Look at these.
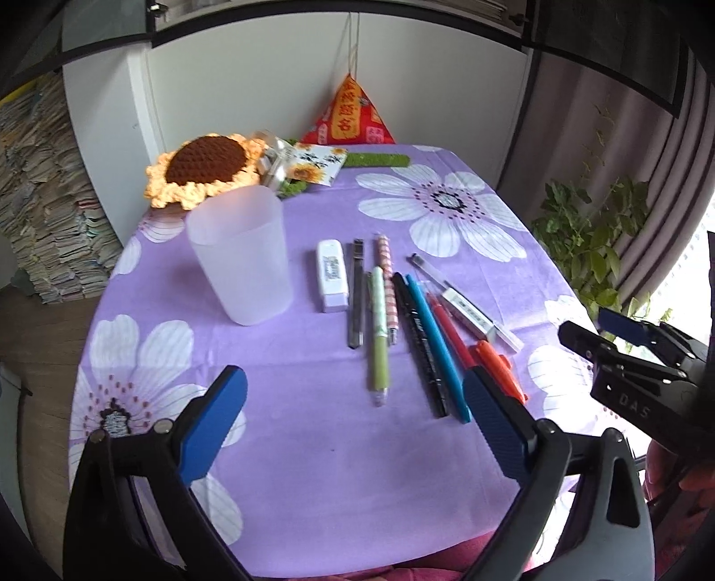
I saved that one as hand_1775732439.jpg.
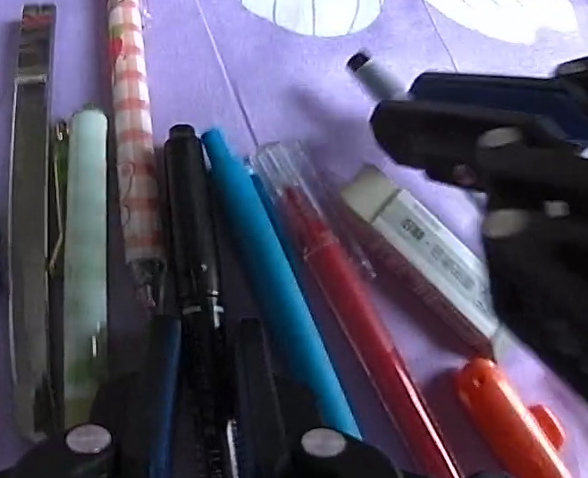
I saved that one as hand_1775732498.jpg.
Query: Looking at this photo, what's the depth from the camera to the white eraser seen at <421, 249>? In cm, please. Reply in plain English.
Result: Depth: 13.8 centimeters.
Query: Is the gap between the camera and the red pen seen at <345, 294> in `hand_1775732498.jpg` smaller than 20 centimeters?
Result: Yes.
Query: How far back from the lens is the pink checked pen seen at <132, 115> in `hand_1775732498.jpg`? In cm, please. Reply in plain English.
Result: Maybe 13.5 centimeters.
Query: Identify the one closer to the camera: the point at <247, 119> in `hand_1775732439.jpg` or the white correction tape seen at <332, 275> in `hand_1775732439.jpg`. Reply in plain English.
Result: The closer one is the white correction tape seen at <332, 275> in `hand_1775732439.jpg`.
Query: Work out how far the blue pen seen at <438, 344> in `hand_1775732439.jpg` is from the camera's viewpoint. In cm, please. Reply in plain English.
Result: 21.0 centimeters from the camera.
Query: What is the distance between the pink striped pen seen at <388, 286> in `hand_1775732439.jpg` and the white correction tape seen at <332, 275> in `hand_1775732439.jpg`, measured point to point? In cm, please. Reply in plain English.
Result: I'd say 5.1 centimeters.
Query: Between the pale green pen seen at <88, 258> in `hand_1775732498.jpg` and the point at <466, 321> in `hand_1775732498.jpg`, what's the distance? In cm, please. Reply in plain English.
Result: Estimated: 9.5 centimeters.
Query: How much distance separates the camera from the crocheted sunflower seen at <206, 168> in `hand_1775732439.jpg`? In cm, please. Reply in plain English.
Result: 29.8 centimeters, roughly.
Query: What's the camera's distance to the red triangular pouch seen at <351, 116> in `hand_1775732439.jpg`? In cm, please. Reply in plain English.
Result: Close to 48.8 centimeters.
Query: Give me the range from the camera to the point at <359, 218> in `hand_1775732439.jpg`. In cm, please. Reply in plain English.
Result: Estimated at 32.6 centimeters.
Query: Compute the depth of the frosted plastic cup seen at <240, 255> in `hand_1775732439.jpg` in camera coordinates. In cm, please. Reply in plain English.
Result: 16.7 centimeters or so.
